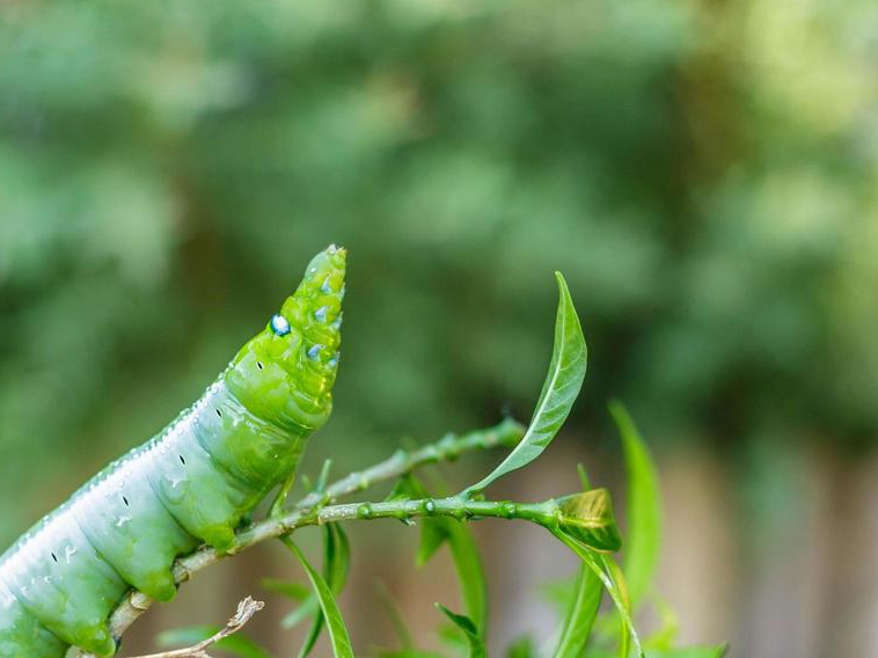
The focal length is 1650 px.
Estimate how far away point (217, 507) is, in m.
0.204
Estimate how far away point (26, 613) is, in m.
0.207
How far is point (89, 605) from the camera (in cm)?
20.6
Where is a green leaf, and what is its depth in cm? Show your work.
Position in the image: (550, 393)
Edge pixels: (481, 490), (566, 283)
Span in the image = √((566 − 481)² + (490 − 283)²) = 224 px
True span ≈ 2.6 cm
Distance from the camera = focal length × true span ÷ span in the image = 1650 × 2.6 ÷ 224 = 19.2 cm
